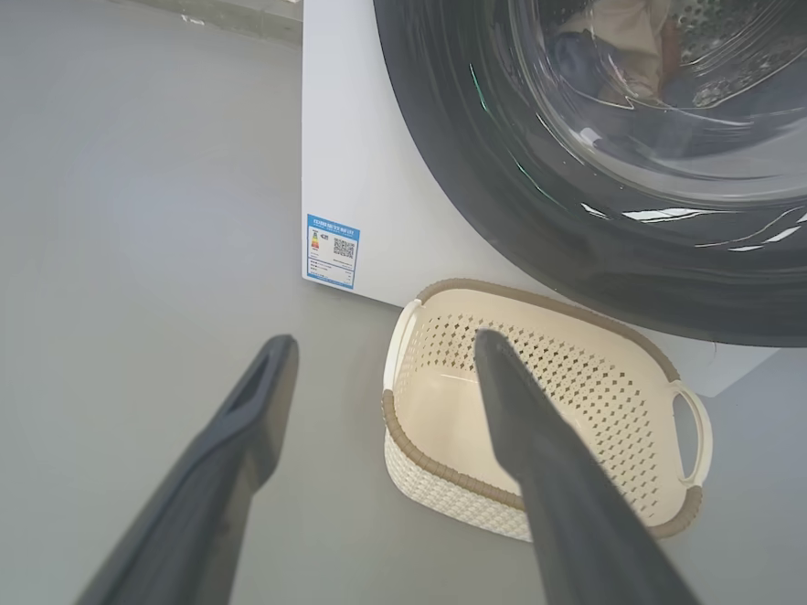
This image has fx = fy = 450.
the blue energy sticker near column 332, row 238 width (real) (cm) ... 6
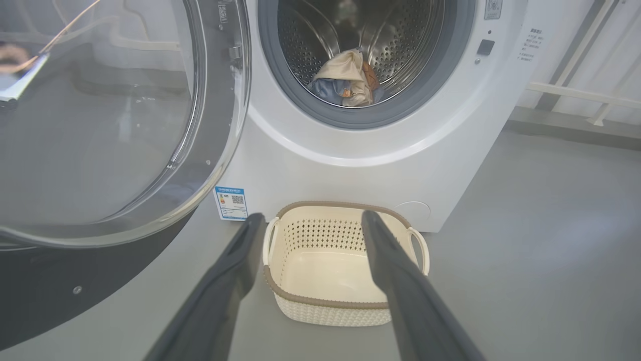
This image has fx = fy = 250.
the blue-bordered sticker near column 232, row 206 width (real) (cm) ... 7
